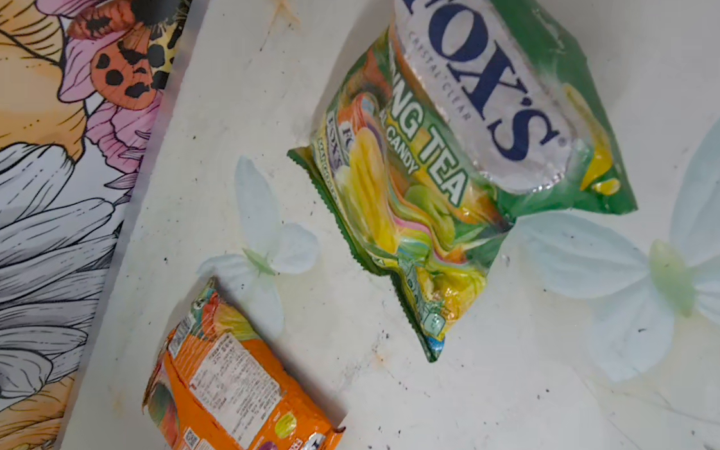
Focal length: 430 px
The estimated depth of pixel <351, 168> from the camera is 20.3cm.
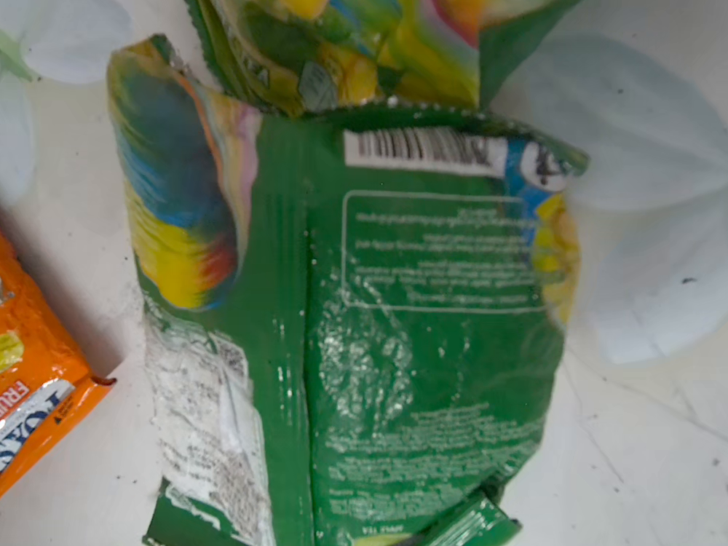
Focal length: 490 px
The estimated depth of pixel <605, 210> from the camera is 13.4cm.
